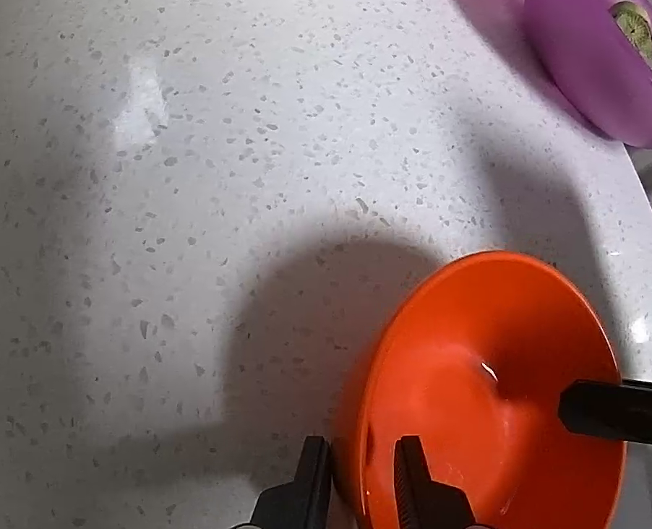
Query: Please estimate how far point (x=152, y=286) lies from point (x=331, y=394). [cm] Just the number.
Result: 7.2
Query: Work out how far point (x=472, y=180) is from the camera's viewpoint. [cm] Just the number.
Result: 21.5
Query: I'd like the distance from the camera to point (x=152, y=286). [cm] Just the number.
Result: 14.2
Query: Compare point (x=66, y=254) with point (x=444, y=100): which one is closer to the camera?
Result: point (x=66, y=254)
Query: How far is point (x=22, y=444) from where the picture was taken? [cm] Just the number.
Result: 10.9
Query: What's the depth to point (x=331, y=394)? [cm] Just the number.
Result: 15.1
